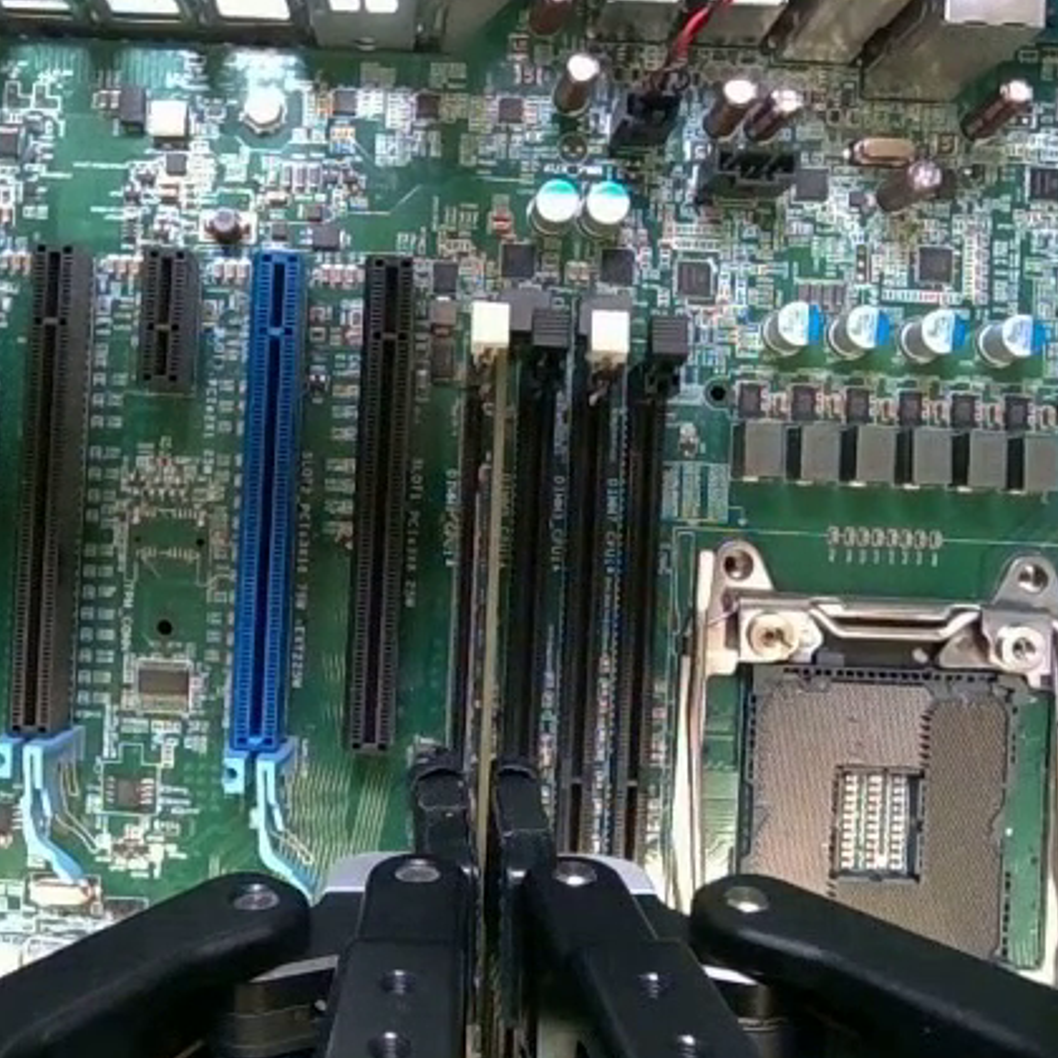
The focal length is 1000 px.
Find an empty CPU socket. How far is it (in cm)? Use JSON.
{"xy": [875, 772], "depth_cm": 18.4}
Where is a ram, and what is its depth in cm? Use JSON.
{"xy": [477, 563], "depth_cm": 18.5}
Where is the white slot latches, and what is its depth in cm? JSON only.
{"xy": [489, 326], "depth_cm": 16.9}
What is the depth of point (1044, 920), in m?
0.184
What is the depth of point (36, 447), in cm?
17.9
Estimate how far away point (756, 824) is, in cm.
18.4
